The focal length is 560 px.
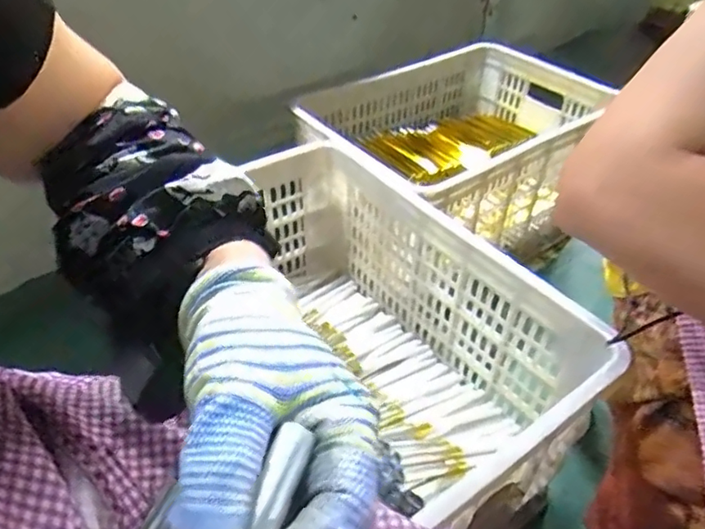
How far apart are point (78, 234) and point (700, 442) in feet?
1.70

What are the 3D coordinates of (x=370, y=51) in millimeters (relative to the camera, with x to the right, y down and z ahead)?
(41, -477, 1264)

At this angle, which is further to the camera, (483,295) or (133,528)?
(483,295)

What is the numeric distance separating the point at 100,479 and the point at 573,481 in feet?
2.24

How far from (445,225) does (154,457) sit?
455mm

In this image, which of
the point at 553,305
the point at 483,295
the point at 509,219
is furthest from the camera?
the point at 509,219

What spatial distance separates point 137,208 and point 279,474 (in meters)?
0.15

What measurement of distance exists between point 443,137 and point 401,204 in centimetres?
37.9

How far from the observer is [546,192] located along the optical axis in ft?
3.58

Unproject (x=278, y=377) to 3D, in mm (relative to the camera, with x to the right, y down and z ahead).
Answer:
(-27, 42, 209)

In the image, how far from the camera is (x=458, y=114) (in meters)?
1.14

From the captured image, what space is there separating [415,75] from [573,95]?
0.951ft

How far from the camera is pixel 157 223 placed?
0.27 metres

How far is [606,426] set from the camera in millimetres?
769

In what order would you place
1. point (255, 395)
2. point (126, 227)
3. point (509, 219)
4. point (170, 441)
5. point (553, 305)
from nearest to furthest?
point (255, 395)
point (126, 227)
point (170, 441)
point (553, 305)
point (509, 219)

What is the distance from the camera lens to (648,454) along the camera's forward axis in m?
0.56

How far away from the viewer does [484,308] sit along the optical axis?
2.276ft

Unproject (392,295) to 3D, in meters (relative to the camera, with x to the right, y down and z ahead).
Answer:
(0.060, 0.047, 0.857)

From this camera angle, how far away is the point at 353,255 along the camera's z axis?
89.8 centimetres

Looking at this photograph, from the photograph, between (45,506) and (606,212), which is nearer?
(45,506)

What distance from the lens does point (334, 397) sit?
0.696 feet

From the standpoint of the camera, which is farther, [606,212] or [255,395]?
[606,212]

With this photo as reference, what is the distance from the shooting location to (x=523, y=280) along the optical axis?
63.1 centimetres
